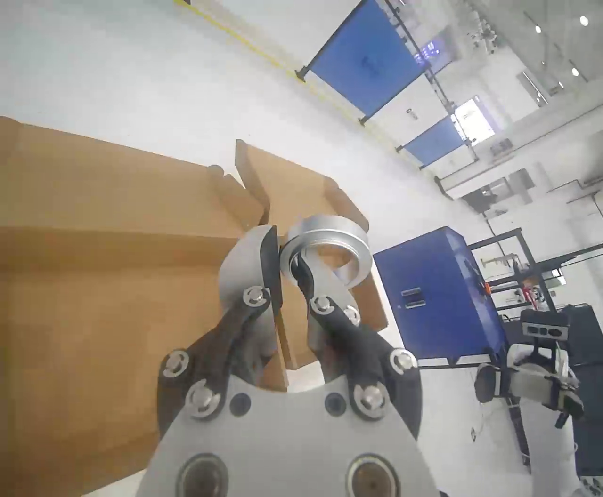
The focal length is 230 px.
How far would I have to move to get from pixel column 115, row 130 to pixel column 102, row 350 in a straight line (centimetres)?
130 centimeters.

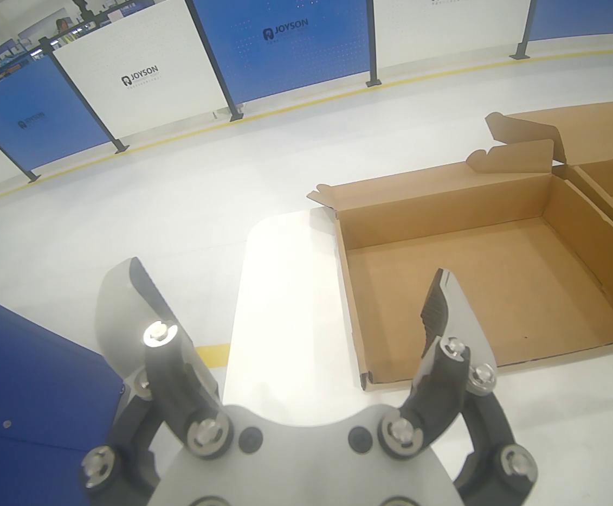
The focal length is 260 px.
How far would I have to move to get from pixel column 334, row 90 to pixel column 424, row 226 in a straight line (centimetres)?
299 centimeters.

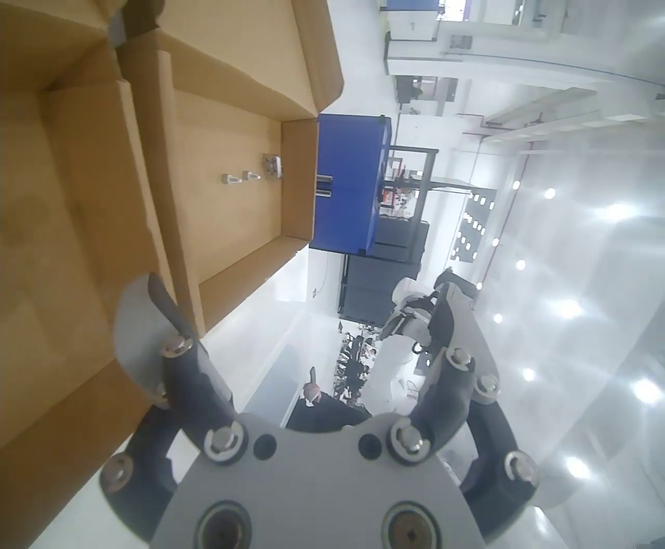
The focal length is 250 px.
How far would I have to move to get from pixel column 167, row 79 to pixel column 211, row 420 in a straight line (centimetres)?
18 centimeters.

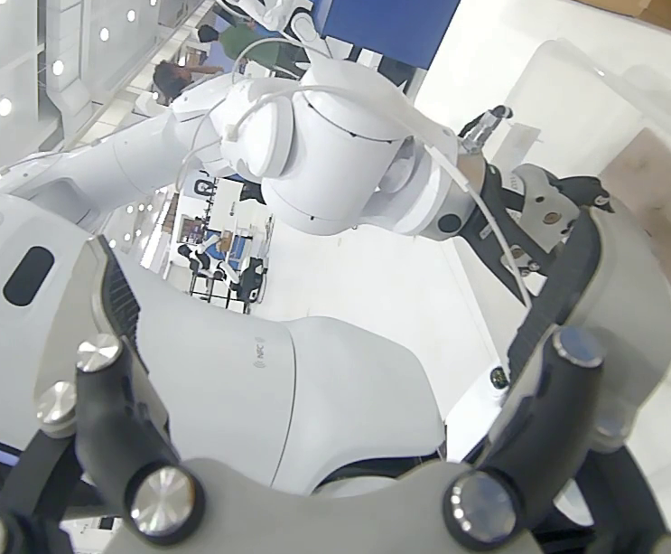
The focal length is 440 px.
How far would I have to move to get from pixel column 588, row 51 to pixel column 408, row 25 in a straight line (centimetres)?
108 centimeters.

